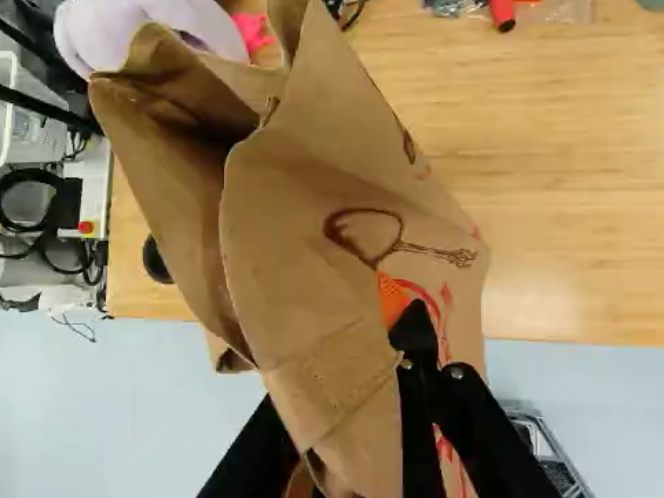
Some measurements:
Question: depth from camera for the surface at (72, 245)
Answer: 92.2 centimeters.

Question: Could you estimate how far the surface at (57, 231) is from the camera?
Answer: 90.2 centimeters.

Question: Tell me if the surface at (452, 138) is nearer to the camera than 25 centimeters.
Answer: No.

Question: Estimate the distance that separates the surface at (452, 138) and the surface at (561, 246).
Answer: 20.6 centimeters.

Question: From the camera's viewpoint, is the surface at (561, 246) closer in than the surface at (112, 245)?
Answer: Yes.

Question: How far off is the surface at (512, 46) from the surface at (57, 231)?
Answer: 106.6 centimeters.

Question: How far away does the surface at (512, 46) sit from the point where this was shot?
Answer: 41.0 centimeters.

